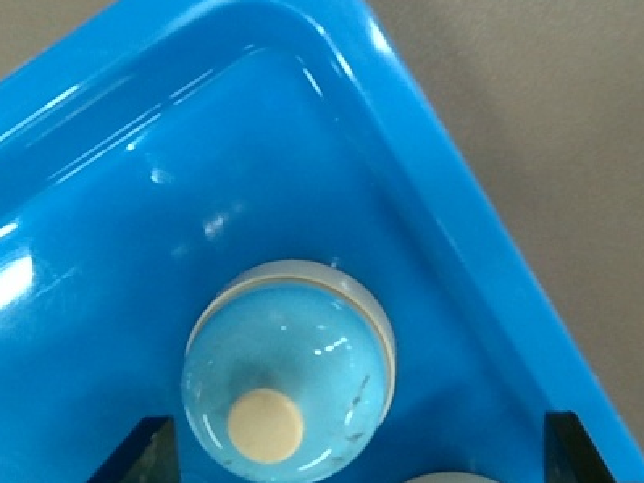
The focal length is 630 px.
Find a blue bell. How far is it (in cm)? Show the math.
Location: (292, 369)
Endpoints: (217, 463), (361, 284)
Apparent span = √((361 - 217)² + (463 - 284)²) = 230 px
True span ≈ 6.4 cm
Depth = focal length × true span / apparent span = 630 × 6.4 / 230 = 17.5 cm
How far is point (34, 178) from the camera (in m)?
0.180
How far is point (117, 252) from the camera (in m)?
0.195
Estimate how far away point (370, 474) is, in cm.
21.1
